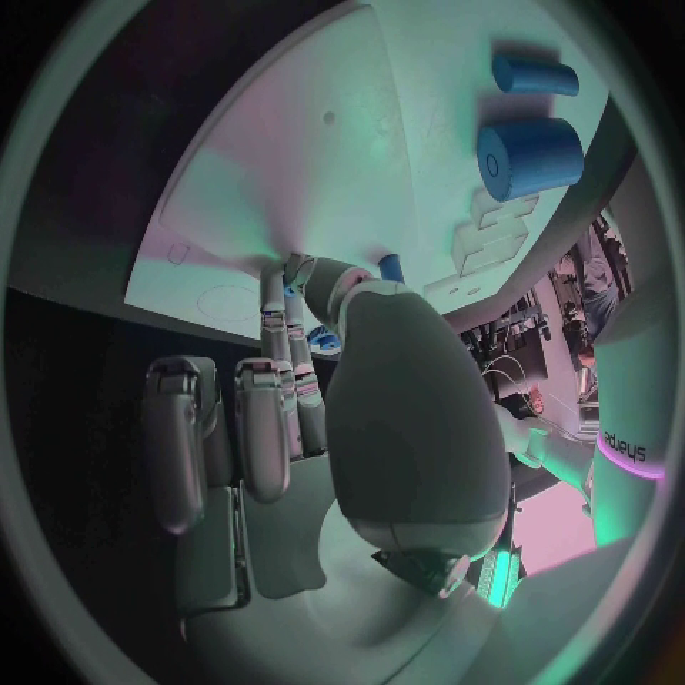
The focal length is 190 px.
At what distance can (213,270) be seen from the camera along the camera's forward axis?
12.7 centimetres

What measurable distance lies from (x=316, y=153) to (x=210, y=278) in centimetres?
11.8

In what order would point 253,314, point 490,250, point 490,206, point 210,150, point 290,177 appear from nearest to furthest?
point 210,150 < point 290,177 < point 490,206 < point 490,250 < point 253,314

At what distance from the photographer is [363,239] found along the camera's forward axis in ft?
0.399

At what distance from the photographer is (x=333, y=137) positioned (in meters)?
0.062

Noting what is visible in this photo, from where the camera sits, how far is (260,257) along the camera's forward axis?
0.111 meters

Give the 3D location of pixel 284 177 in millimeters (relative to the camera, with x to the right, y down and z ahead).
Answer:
(-24, -60, 73)

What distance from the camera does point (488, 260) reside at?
0.149m

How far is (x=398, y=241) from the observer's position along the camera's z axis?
13.0cm

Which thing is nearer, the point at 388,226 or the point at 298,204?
the point at 298,204

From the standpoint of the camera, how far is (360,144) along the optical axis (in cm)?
6.7

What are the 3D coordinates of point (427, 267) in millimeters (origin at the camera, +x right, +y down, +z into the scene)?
(94, -63, 183)

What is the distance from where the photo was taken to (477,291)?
0.861ft

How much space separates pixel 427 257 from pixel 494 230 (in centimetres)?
6.6

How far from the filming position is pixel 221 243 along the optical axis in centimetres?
9.2

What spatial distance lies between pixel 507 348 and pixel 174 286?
5.623ft

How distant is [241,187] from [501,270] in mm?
313

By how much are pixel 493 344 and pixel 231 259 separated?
921 mm

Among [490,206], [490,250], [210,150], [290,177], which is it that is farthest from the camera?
[490,250]

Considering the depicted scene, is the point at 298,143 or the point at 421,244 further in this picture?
the point at 421,244

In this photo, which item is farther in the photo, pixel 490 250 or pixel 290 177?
pixel 490 250

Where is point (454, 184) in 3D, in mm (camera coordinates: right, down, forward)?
(75, -81, 94)

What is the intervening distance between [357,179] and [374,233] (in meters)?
0.040
